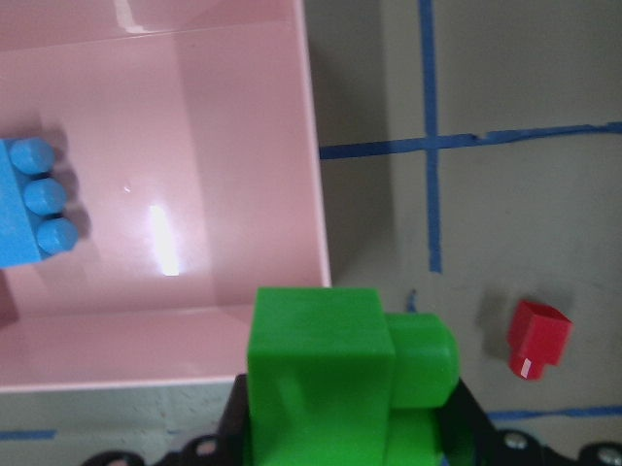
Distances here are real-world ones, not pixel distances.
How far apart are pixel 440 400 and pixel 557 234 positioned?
28.3 cm

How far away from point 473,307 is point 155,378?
25.2 centimetres

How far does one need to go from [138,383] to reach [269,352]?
215 millimetres

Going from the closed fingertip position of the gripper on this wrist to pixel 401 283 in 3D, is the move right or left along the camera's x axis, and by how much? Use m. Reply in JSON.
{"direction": "right", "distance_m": 0.062}

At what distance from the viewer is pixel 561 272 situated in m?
0.36

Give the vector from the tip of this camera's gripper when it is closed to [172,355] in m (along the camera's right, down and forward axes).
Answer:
(-0.111, 0.030, 0.160)

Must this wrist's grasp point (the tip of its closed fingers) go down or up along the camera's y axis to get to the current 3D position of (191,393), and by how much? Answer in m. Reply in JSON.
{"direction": "down", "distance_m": 0.088}

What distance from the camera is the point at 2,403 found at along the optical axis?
0.42m

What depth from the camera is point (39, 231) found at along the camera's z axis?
1.140ft

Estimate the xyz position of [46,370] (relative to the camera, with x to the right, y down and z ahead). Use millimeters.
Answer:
(-188, 97, 317)

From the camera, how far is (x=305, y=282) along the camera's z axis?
1.232 feet

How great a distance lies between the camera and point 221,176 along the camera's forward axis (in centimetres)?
36.0

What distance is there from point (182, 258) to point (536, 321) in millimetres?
285

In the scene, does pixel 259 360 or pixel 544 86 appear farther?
pixel 544 86

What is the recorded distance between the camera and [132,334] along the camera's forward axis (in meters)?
0.36

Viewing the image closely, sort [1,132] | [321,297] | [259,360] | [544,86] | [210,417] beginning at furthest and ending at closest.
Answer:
[210,417] > [1,132] > [544,86] > [321,297] > [259,360]

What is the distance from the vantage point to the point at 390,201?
0.36 m

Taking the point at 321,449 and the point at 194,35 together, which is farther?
the point at 194,35

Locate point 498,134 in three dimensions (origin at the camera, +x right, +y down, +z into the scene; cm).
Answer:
(14.1, -7.5, 34.3)

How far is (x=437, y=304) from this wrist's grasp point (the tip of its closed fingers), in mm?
235

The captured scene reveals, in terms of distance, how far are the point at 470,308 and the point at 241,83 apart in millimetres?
258

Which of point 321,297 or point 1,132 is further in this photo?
point 1,132

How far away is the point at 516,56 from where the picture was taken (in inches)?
13.01

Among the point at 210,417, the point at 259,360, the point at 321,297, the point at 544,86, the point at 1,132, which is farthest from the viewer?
the point at 210,417

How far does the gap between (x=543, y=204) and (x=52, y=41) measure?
395 millimetres

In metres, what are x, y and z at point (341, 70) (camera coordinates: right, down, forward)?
(0.021, -0.122, 0.339)

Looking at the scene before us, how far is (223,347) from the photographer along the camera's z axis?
12.79 inches
